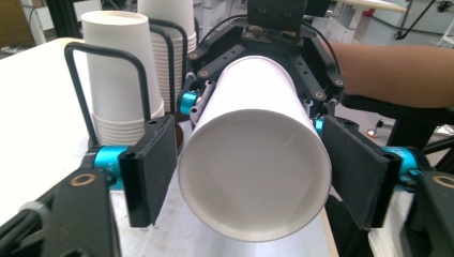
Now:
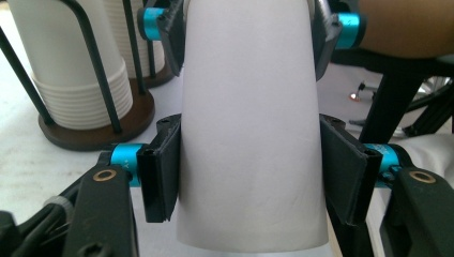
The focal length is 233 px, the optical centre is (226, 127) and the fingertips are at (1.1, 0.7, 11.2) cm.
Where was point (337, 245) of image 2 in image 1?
out of view
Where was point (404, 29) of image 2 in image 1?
[411, 83]
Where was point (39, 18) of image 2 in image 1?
[108, 70]
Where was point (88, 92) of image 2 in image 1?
[134, 126]
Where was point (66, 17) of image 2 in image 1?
[129, 71]
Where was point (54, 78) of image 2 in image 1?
[109, 114]
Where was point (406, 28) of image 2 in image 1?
[413, 82]
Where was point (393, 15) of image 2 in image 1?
[400, 72]
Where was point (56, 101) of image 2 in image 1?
[106, 131]
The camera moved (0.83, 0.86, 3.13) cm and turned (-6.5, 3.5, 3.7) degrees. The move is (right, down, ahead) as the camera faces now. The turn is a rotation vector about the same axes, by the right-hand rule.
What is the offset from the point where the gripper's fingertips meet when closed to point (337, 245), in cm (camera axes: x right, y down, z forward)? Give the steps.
Same point in image 1: out of view, so can't triangulate
Estimated depth ≈ 17.0 cm
Right of the camera ≈ 8.3 cm
Down from the camera ≈ 8.7 cm
Offset = (right, down, depth) − fingertips = (8.3, 8.7, 17.0) − (1.1, 0.7, 11.2) = (7.2, 8.0, 5.8) cm
Between the fingers? no
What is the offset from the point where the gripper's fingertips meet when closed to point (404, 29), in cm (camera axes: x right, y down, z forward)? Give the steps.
Same point in image 1: (411, 83)
Lens distortion: small
Without the rotation = (411, 83) rotated by (6.5, -3.5, -3.7) degrees = (390, 46)
Disparity in y = 46 − 29 = 17 px
Pixels from centre = 46 − 127 = -81 px
Depth = (focal length × move down − pixels from centre × move ahead) ÷ disparity = (233 × 0.86 − (-81) × 3.13) ÷ 17 = (200.38 − (-253.53)) ÷ 17 = 453.91 ÷ 17 = 26.7 cm
Right of the camera ≈ 20.7 cm
Down from the camera ≈ -11.4 cm
Offset = (right, down, depth) − fingertips = (20.7, -11.4, 26.7) − (1.1, 0.7, 11.2) = (19.6, -12.1, 15.5) cm
Between the fingers? no
